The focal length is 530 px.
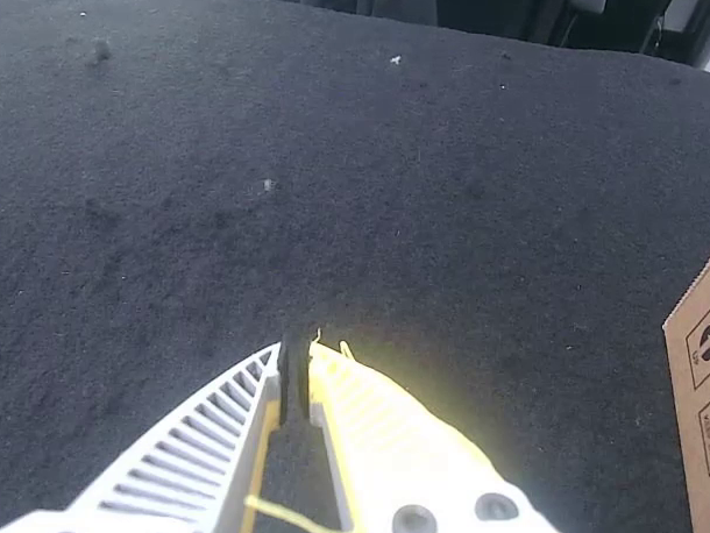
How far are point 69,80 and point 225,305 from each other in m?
0.257

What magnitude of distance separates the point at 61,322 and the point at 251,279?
9.4 cm

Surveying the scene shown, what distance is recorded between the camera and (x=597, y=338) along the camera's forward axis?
26.3cm

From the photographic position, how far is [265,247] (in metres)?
0.292

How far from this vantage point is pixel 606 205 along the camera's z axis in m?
0.323

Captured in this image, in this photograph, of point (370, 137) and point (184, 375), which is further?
point (370, 137)

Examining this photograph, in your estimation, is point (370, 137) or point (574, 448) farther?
point (370, 137)

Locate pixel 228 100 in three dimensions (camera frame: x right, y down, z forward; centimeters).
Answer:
(-9.2, -12.1, 38.3)

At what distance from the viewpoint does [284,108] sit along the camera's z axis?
0.377 m

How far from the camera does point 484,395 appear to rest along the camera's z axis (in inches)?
9.52

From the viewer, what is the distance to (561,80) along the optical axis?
16.12 inches

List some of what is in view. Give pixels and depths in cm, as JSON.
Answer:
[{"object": "desk", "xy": [333, 162], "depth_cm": 34.1}]

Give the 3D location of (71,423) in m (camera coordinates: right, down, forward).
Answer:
(-0.121, 0.067, 0.225)

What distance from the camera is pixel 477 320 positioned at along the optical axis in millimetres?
267

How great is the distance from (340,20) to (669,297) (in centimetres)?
34.6

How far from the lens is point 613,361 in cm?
25.5

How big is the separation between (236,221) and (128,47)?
233mm

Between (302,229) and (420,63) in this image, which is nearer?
(302,229)
